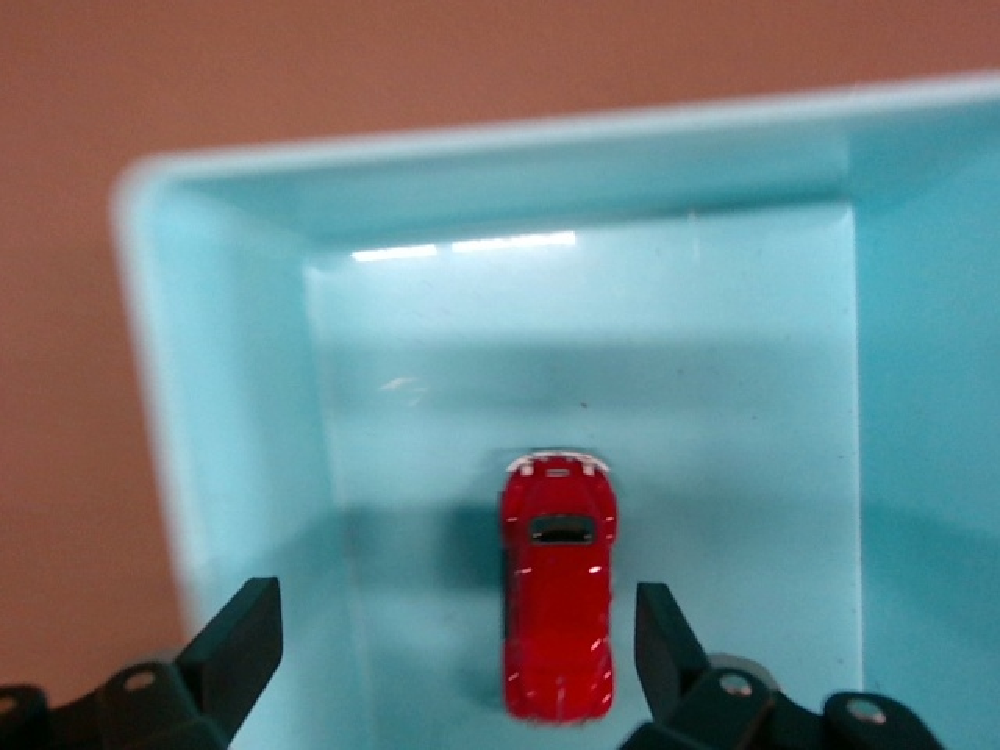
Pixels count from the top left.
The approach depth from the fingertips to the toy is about 4 cm.
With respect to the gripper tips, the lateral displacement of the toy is 3 cm to the right.
